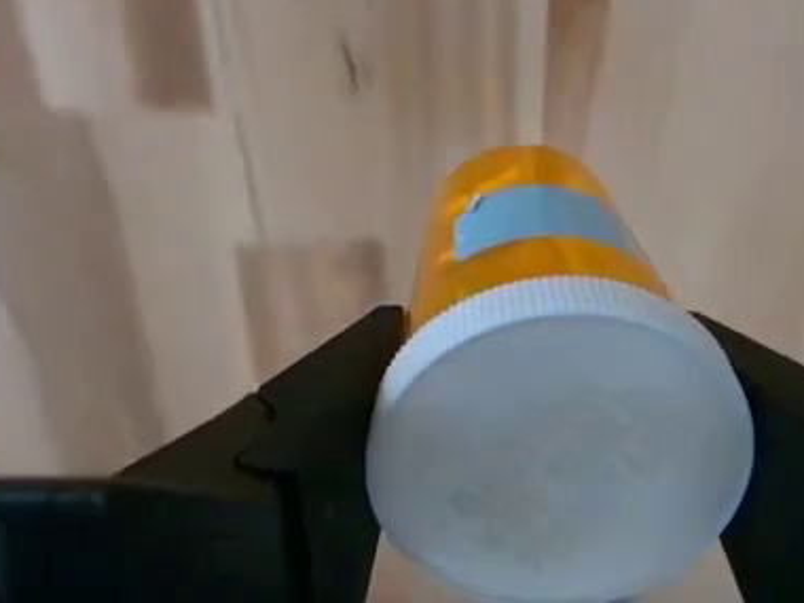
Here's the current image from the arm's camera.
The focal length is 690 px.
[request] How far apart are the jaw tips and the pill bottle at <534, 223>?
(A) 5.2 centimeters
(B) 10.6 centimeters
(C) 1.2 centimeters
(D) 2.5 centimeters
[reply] (D) 2.5 centimeters
